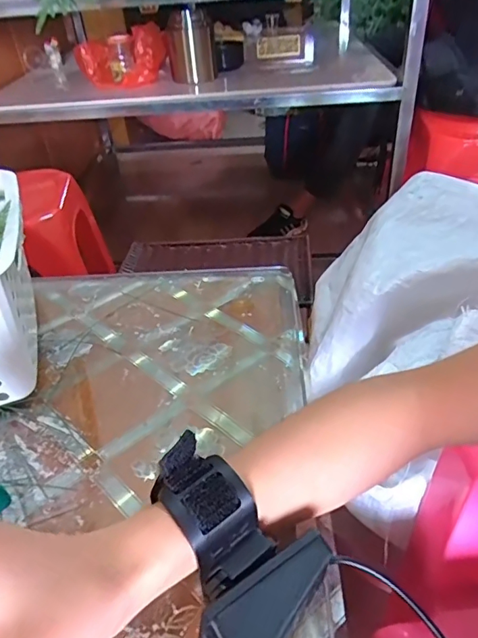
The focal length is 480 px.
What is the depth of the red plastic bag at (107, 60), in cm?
116.2
